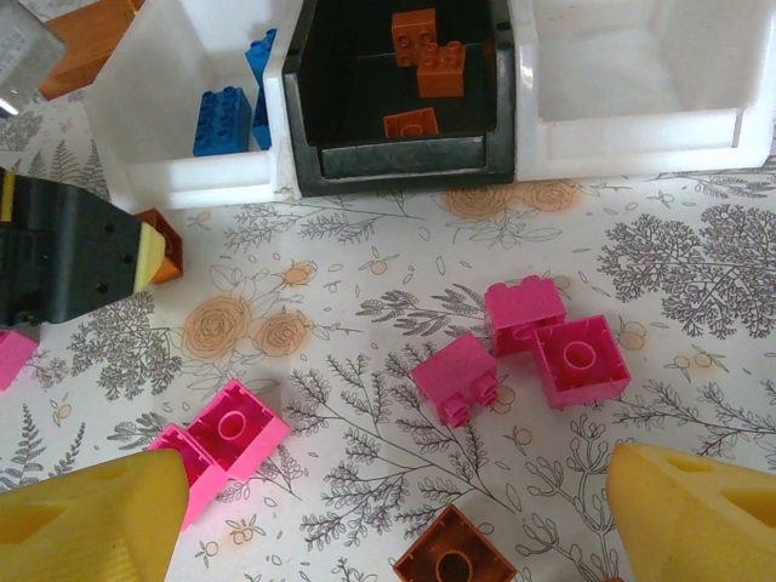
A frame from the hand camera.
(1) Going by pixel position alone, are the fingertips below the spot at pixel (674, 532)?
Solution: no
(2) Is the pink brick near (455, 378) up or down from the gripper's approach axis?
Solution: down
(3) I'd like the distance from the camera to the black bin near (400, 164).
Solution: 0.26 meters
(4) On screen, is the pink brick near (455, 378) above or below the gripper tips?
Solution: above
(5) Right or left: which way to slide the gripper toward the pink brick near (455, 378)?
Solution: right
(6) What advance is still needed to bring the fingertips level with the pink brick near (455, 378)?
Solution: 0.09 meters
